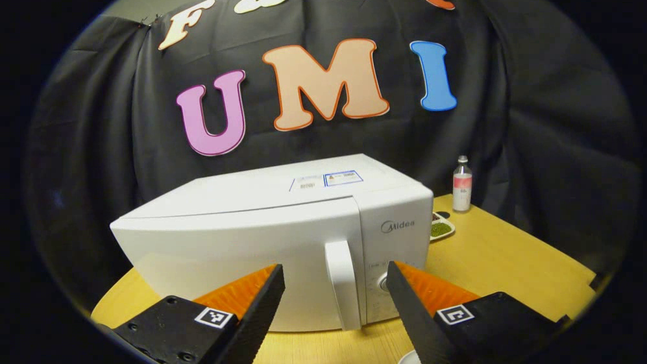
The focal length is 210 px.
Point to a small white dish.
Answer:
(440, 226)

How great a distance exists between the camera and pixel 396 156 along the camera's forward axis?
0.612m

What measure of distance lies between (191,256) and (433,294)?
227 millimetres

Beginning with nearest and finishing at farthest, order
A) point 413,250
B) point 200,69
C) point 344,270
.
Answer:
point 344,270 → point 413,250 → point 200,69

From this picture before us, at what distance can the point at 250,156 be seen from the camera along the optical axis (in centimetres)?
61.7

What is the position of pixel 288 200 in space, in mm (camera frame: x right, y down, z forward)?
(-34, 21, 199)

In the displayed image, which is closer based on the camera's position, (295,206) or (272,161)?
(295,206)

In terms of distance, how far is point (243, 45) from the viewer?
1.691ft

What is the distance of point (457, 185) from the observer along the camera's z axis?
0.507m

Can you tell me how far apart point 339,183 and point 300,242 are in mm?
87

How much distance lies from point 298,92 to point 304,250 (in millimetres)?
528

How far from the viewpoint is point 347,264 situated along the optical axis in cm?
16.2

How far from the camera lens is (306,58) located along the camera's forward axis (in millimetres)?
521

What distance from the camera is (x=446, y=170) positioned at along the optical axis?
0.621m

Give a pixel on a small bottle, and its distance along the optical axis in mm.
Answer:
(461, 183), 496 mm

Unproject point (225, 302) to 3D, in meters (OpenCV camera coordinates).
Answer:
(-0.054, 0.075, 0.087)

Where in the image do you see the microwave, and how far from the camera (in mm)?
(254, 231), 173 mm

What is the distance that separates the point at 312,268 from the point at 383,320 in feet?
0.618

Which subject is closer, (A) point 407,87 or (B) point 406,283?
(B) point 406,283

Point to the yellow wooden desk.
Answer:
(500, 264)

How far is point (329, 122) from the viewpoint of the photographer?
1.911ft

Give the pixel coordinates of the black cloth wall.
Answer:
(533, 121)
